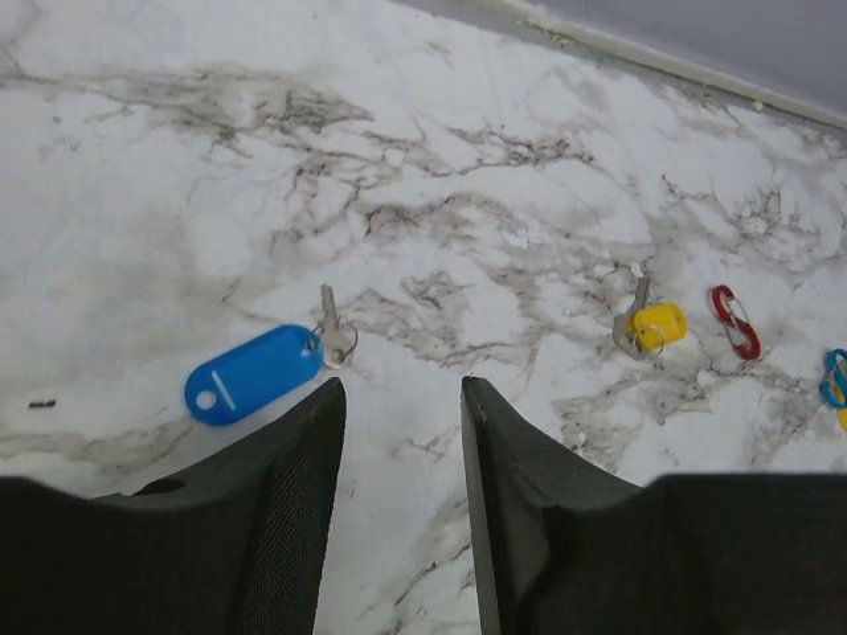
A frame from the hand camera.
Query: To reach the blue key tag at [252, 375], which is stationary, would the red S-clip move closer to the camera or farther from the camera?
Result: closer
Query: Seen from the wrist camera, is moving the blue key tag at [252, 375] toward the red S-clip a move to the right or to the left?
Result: right
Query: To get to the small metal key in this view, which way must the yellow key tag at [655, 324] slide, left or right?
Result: left
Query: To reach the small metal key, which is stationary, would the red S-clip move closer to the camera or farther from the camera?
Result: closer
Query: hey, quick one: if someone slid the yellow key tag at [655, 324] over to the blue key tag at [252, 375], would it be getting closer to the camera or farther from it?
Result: closer
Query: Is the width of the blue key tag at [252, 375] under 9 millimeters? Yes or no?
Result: No.
